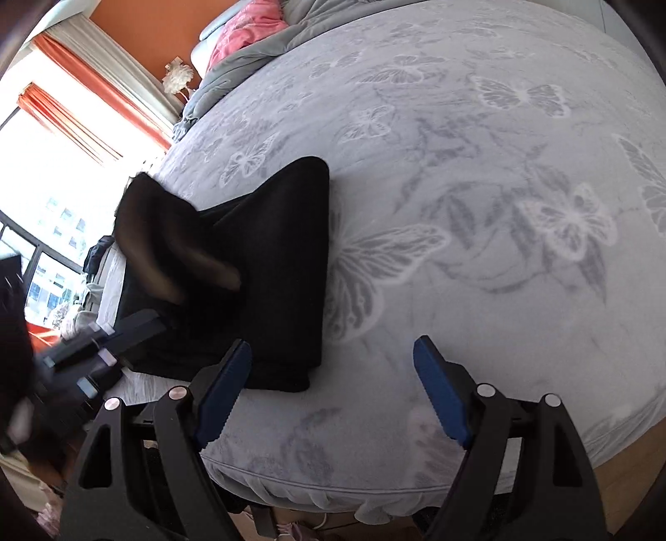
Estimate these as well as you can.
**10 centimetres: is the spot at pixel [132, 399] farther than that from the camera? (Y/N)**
Y

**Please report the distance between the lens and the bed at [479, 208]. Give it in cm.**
roughly 14.0 centimetres

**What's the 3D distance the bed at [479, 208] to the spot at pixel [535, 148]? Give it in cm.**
roughly 8.4 centimetres

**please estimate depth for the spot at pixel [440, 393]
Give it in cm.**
roughly 8.0 centimetres

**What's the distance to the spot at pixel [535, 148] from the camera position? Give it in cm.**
roughly 13.3 centimetres

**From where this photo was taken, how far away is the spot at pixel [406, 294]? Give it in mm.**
roughly 142 millimetres

